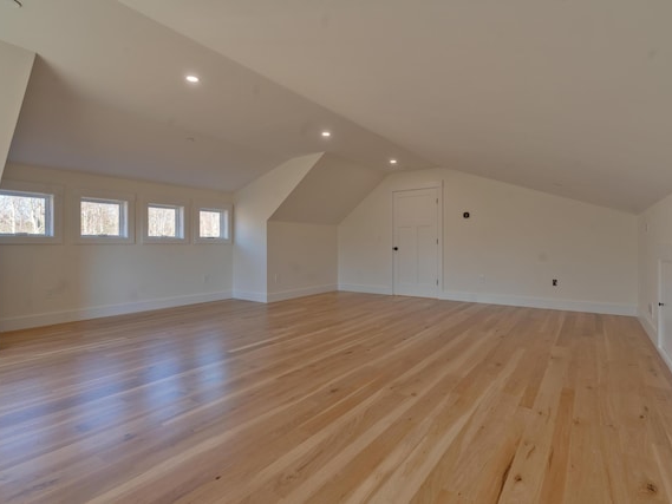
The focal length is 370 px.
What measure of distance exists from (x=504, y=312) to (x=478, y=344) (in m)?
1.87

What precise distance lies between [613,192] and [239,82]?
3860mm

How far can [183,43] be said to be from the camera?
2555 millimetres

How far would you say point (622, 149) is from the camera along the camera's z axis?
215 cm

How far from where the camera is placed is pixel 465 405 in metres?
2.26

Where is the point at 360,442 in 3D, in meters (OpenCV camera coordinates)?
(0.13, 0.96, 1.85)

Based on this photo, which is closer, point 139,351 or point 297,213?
point 139,351

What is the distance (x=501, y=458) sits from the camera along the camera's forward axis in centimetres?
170

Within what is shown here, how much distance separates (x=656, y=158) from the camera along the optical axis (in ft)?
6.95

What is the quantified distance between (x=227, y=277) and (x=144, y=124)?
3.24 meters

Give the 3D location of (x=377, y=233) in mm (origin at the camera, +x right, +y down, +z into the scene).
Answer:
(831, -375, 7267)

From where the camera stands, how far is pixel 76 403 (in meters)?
2.35

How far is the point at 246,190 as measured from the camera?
21.5 ft

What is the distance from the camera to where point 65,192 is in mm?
4741

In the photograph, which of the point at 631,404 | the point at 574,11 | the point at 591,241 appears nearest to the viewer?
the point at 574,11

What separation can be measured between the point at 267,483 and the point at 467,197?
5.55 meters

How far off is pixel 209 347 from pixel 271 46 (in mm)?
2713

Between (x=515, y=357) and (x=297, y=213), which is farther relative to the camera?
(x=297, y=213)

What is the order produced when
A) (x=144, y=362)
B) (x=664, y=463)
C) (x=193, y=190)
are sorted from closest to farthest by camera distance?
1. (x=664, y=463)
2. (x=144, y=362)
3. (x=193, y=190)

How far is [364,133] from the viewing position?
14.7ft

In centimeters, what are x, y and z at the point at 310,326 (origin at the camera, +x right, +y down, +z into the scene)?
(-31, 91, 447)

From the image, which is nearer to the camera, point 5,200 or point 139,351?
point 139,351

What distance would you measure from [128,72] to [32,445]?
2.65m
